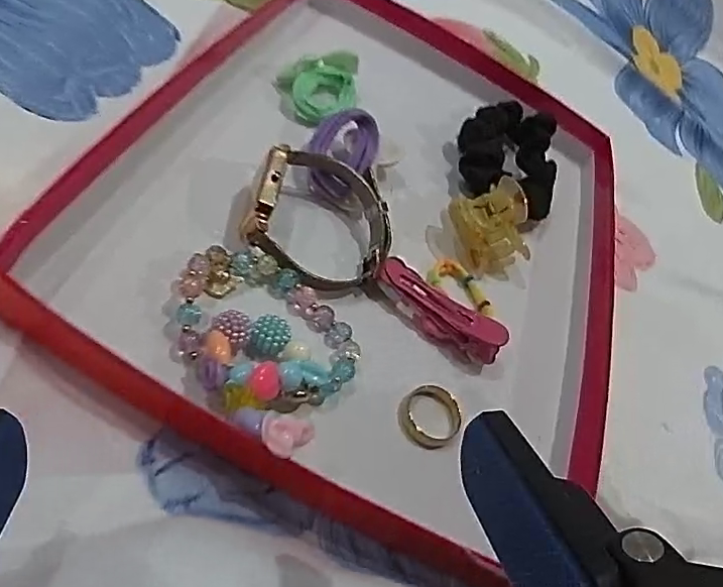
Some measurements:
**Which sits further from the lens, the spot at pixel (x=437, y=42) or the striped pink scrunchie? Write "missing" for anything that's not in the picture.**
missing

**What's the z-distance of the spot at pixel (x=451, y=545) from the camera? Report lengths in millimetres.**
171

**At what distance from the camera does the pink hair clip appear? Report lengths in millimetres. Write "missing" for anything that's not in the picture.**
244

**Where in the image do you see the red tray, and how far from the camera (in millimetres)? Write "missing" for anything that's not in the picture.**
(x=92, y=194), 205 mm

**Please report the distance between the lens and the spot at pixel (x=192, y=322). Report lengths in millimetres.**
198

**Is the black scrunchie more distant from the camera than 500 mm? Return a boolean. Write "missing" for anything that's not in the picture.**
false

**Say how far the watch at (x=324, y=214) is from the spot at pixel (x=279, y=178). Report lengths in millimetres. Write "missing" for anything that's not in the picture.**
39

